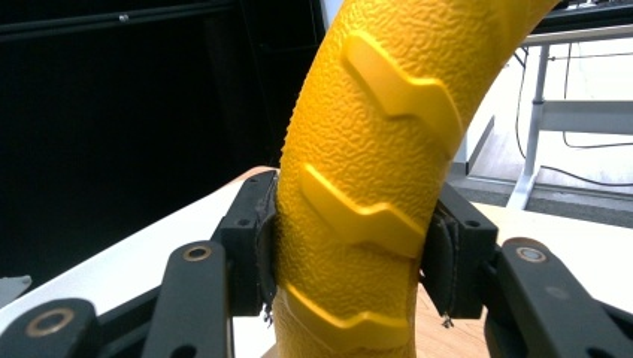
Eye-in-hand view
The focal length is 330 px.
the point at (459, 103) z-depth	6.3 centimeters
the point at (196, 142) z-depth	140.7 centimeters
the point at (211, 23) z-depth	135.0 centimeters
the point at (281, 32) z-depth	139.6 centimeters
